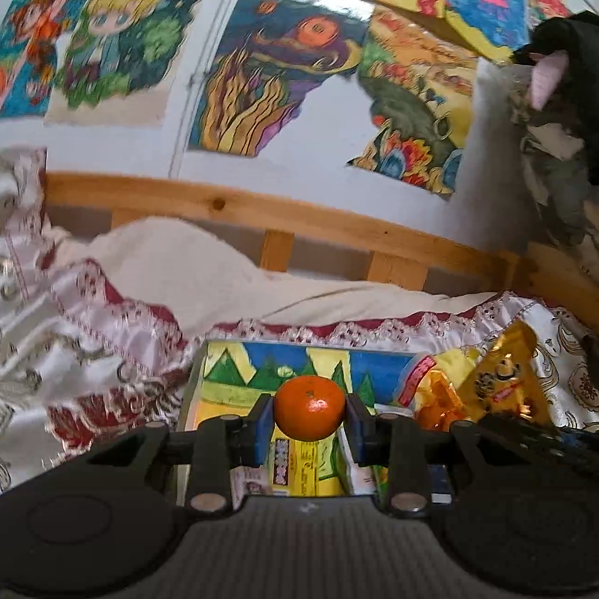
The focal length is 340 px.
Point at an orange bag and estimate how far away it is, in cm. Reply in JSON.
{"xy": [438, 396], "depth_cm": 31.2}
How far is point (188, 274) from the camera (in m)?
0.445
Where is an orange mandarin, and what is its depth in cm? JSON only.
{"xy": [309, 407], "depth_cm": 13.8}
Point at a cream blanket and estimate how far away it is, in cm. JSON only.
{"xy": [196, 267], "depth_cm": 45.6}
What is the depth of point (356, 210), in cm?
61.4
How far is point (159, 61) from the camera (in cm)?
43.3
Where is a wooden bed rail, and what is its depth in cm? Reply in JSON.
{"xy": [307, 217], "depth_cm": 54.1}
